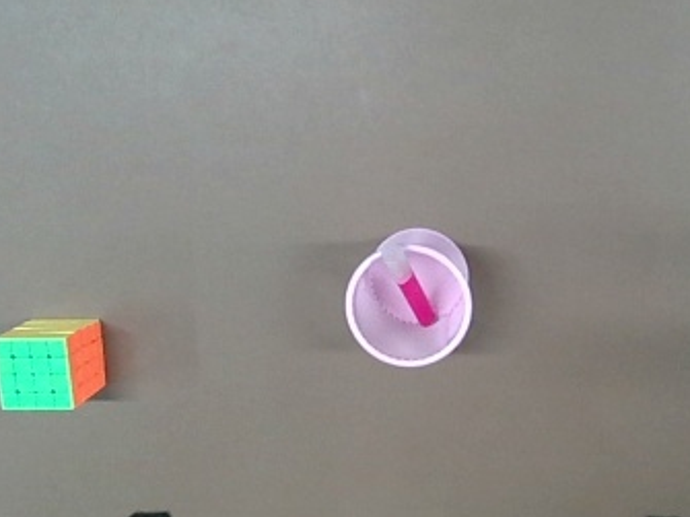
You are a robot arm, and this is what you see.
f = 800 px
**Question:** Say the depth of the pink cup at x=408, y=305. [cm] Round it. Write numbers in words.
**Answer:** Sixty-five centimetres.

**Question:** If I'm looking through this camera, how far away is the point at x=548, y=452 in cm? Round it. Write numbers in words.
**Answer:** Sixty-seven centimetres.

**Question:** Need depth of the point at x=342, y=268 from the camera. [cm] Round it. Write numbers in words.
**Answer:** Sixty-seven centimetres.

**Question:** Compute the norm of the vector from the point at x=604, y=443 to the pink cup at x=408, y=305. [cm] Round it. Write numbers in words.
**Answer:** Twenty-one centimetres.

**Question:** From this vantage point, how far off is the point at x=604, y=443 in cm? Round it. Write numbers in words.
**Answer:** Sixty-six centimetres.

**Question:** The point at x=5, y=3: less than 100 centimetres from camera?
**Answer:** Yes.

